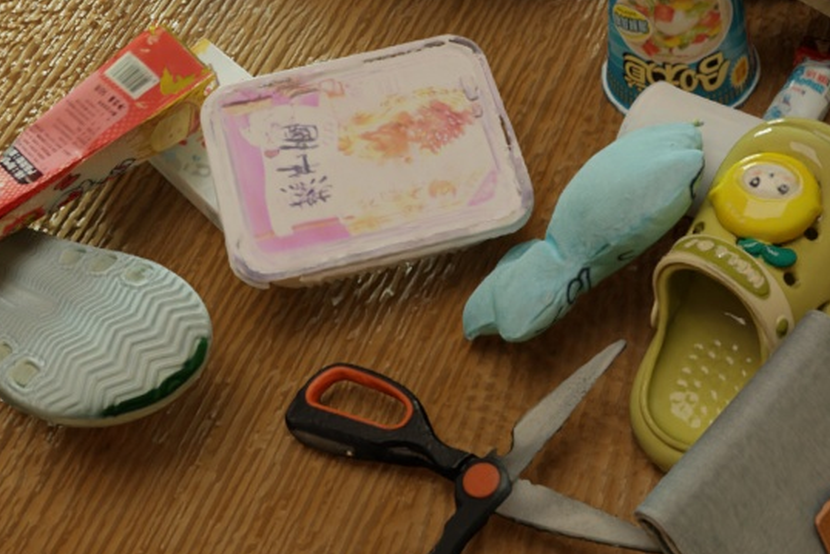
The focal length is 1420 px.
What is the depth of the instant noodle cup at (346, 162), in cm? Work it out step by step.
Endpoints: (217, 195), (514, 128)
Physical size ≈ 17.8 cm
Size in the image = sqrt((514 - 217)^2 + (195 - 128)^2) = 304 px
Depth = focal length * physical size / size in the image = 1420 * 17.8 / 304 = 83.1 cm
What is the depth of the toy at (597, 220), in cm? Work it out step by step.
Endpoints: (476, 339), (692, 123)
Physical size ≈ 16.1 cm
Size in the image = sqrt((692 - 476)^2 + (339 - 123)^2) = 305 px
Depth = focal length * physical size / size in the image = 1420 * 16.1 / 305 = 75.0 cm
